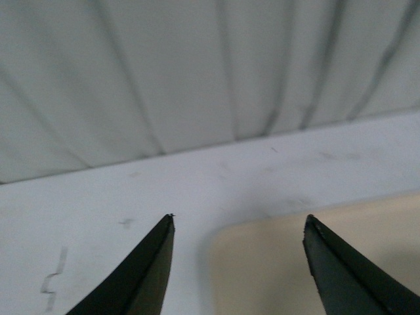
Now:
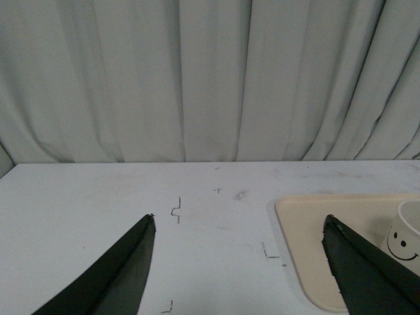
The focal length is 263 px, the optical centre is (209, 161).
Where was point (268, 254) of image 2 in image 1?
out of view
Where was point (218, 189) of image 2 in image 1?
[128, 222]
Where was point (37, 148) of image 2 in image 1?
out of view
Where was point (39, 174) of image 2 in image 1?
out of view
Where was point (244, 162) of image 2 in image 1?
[177, 156]
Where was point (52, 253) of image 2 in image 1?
out of view
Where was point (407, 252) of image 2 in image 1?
out of view
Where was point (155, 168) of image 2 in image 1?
[41, 191]
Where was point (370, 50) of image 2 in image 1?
out of view
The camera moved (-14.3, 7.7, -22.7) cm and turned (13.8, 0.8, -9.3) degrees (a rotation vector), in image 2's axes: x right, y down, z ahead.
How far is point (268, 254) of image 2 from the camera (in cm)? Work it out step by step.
Match in image 1: out of view, so can't triangulate
Estimated depth ≈ 39.1 cm
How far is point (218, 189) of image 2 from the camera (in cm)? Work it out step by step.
Match in image 1: (128, 222)
Lens distortion: small
Without the rotation = (128, 222) rotated by (-13.8, -0.8, 9.3) degrees = (102, 278)
Parallax in x = 102 - 218 = -116 px
Pixels from centre = 102 - 209 = -107 px
Depth = (focal length * move right - pixels from centre * move ahead) / parallax = (263 * (-14.3) - (-107) * (-22.7)) / (-116) = (-3760.9 - 2428.9) / (-116) = -6189.8 / (-116) = 53.4 cm
